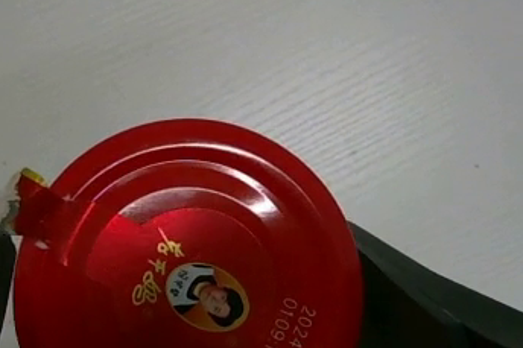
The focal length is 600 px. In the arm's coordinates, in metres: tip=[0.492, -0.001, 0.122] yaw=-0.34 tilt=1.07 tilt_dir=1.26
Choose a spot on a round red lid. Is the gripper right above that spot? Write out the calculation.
Round red lid: pixel (187, 294)
Going straight down, the gripper lands at: (168, 239)
Error right in the picture ~ 0.008 m
Error up in the picture ~ -0.013 m
Picture right, in the arm's axes = (cos(yaw), sin(yaw)) = (cos(-0.34), sin(-0.34)) = (0.943, -0.333)
Picture up, in the arm's axes = (-sin(yaw), cos(yaw)) = (0.333, 0.943)
Move = error right * picture right + error up * picture up = 0.008 * (0.943, -0.333) + (-0.013) * (0.333, 0.943) = (0.003, -0.015) m
New position = tip + move = (0.492, -0.001) + (0.003, -0.015) = (0.495, -0.016) m
Length of the move = sqrt(0.003**2 + (-0.015)**2) = 0.015 m
Lined up (within 0.02 m)? 0.015 < 0.02, so yes
